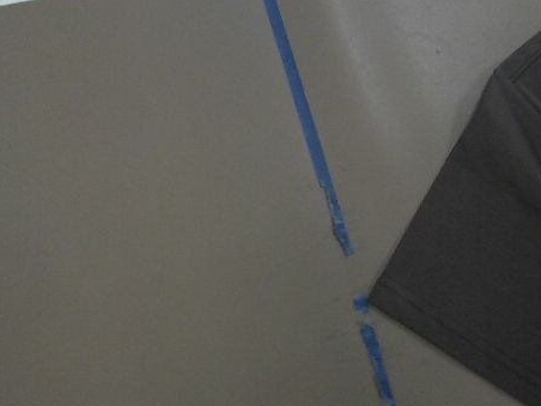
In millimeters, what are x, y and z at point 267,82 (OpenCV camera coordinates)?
(-2, -94, 434)

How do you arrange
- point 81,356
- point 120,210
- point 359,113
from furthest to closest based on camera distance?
point 359,113, point 120,210, point 81,356

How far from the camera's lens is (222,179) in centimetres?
41.0

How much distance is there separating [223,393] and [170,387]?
3.5cm

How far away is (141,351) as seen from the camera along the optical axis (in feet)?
1.225

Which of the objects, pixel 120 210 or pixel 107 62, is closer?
pixel 120 210

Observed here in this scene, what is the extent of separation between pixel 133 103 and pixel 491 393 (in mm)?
330

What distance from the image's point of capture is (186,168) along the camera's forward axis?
0.411m

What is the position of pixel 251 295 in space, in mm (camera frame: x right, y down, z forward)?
(-13, 64, 387)

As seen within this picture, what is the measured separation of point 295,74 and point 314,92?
2.1 cm

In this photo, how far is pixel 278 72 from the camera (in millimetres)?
437

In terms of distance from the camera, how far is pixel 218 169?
412 millimetres

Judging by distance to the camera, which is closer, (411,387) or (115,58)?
(411,387)

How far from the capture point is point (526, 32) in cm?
46.1

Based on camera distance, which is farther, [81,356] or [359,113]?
[359,113]

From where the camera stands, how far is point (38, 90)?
0.422 metres

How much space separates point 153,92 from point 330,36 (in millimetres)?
148

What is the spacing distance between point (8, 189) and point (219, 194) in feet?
0.483

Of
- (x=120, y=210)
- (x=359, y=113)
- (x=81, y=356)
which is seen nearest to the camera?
(x=81, y=356)

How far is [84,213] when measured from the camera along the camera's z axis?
0.398 m

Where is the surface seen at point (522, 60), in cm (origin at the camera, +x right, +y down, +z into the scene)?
(20.8, -11.8, 45.3)

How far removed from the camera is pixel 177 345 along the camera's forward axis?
1.232 ft

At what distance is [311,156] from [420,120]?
9.2 cm
